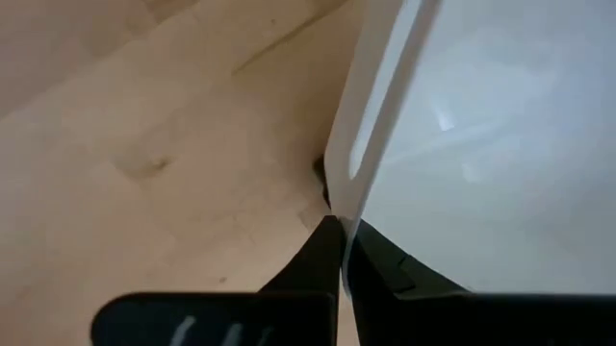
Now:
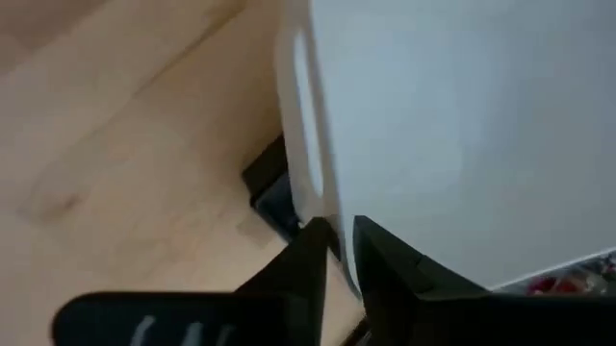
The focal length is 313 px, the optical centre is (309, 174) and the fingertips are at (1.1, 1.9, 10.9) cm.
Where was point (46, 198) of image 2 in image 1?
[141, 157]
